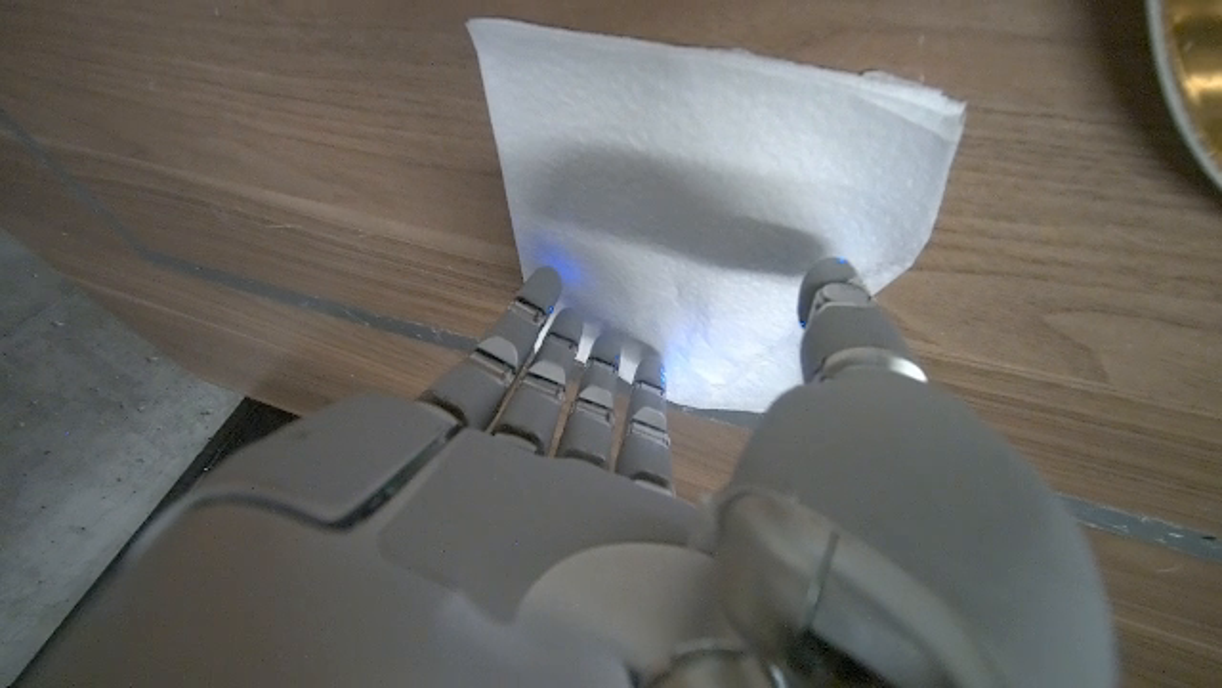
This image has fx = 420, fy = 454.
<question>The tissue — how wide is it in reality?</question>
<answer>The tissue: about 14.8 centimeters.</answer>
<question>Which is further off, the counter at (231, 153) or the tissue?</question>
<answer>It would be the counter.</answer>
